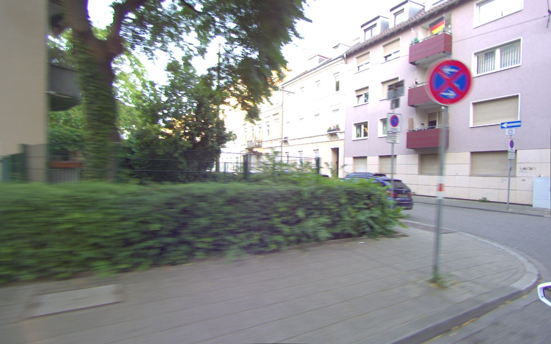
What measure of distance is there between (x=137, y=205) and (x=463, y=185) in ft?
59.9

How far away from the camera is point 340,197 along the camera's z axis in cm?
578

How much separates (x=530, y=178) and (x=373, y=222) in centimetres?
1280

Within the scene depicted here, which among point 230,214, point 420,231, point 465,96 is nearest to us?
point 465,96

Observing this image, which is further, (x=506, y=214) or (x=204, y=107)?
(x=204, y=107)

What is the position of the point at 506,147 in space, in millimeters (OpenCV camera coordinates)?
(10759, -1218, 13248)

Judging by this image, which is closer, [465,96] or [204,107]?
[465,96]

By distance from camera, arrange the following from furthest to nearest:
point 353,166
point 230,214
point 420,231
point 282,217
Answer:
point 353,166
point 420,231
point 282,217
point 230,214

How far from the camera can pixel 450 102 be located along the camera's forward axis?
3.73 metres

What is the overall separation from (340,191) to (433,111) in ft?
8.49

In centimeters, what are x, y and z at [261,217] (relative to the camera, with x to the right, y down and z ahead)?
(-29, 71, 487)

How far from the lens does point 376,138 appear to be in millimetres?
22200

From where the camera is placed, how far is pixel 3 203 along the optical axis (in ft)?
10.2

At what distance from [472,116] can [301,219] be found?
636 inches

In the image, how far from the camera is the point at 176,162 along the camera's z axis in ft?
51.1

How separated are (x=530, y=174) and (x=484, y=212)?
5.47 m

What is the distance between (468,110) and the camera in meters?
16.6

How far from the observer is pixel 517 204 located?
13743 millimetres

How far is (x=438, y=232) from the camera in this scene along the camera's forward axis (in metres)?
7.11

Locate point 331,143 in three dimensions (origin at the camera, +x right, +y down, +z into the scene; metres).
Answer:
(5.10, -2.75, 26.74)

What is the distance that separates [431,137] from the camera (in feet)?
57.9

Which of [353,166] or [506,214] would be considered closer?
[506,214]

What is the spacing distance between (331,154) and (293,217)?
22701 mm
